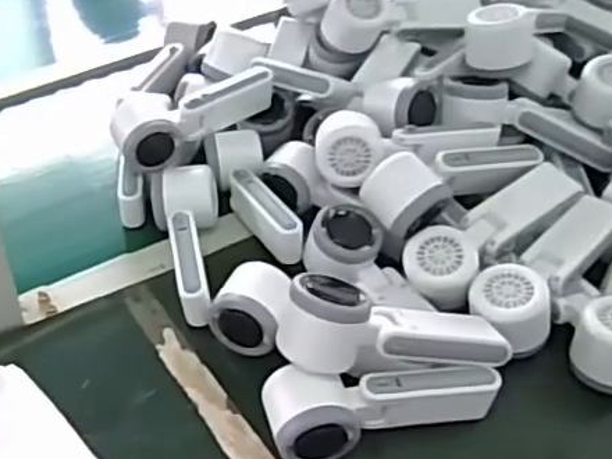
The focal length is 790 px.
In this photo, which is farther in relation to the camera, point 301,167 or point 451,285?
point 301,167

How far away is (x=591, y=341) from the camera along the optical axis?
63.3 cm

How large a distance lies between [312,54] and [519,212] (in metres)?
0.29

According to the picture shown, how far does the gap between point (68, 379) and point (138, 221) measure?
19.8cm

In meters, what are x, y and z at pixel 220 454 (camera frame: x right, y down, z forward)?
(-0.062, 0.163, 0.572)

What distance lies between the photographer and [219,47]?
2.725 ft

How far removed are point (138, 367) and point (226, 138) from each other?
0.845 feet

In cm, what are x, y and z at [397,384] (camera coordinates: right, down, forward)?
(6.3, 11.0, 58.1)

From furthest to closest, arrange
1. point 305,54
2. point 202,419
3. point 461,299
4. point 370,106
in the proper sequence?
point 305,54 > point 370,106 > point 461,299 > point 202,419

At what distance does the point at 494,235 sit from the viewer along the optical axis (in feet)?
2.22

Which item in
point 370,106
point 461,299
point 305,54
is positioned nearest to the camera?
point 461,299

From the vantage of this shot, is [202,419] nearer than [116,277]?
Yes

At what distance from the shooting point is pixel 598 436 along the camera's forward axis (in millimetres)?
633

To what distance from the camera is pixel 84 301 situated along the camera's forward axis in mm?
656

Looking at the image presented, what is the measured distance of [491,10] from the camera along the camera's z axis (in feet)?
2.54

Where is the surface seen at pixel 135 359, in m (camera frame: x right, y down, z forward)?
(-0.136, 0.104, 0.621)

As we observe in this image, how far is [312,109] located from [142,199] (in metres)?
0.20

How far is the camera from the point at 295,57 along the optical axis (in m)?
0.86

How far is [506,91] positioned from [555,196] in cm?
12.0

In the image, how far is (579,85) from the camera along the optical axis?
0.80 m

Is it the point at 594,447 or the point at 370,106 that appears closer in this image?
the point at 594,447

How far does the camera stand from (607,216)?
0.70m

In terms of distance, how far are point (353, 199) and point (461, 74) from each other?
188 mm
